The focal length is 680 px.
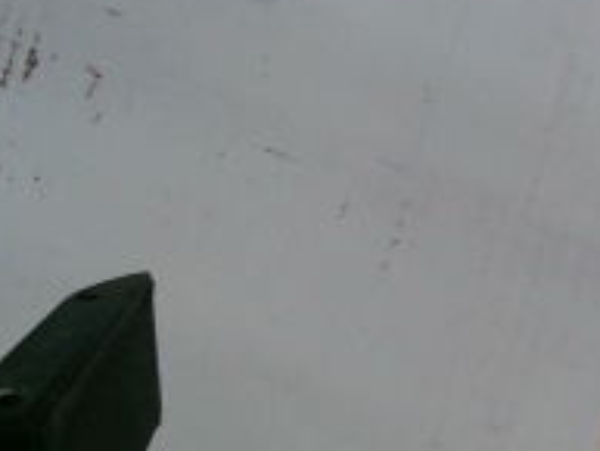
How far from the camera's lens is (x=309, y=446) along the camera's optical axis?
0.301 metres

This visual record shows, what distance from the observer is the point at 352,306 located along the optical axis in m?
0.304

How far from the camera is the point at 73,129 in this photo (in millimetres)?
333

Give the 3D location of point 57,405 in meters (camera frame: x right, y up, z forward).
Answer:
(-0.025, -0.019, 0.069)

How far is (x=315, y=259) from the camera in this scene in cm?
30.9

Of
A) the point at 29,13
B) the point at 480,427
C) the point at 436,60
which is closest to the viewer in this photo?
the point at 480,427

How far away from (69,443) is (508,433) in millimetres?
256

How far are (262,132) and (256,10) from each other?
0.058 metres

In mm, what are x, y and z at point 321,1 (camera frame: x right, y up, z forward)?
(11, 103, 322)

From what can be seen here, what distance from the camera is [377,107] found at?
31.2 centimetres

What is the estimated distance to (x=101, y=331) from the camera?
0.272 feet

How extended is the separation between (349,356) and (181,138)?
12.8 centimetres

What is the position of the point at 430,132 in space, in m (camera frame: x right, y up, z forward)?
(0.059, 0.042, 0.308)

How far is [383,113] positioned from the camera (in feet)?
1.023

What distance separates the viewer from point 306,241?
1.019 feet

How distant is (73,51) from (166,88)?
5.1 cm

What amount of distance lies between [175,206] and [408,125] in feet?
0.375

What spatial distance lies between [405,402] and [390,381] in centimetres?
1.2

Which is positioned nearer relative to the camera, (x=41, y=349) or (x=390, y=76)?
(x=41, y=349)

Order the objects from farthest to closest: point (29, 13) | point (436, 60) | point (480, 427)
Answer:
point (29, 13), point (436, 60), point (480, 427)

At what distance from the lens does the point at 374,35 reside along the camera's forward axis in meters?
0.316

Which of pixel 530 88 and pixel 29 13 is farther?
pixel 29 13
